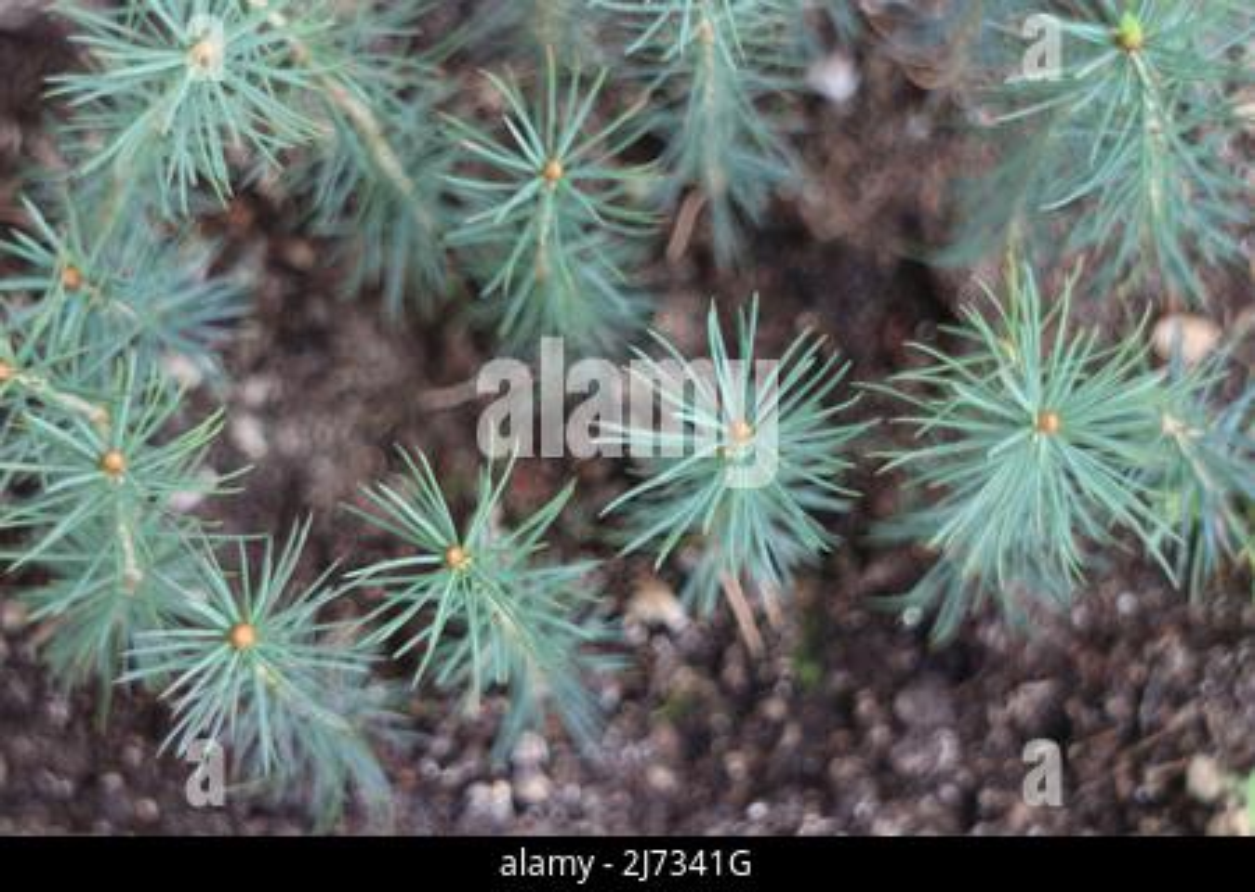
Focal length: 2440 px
Query: Jaw opening for the pine seedling at (1024, 455) in centimeters?
Result: ~4.3 cm
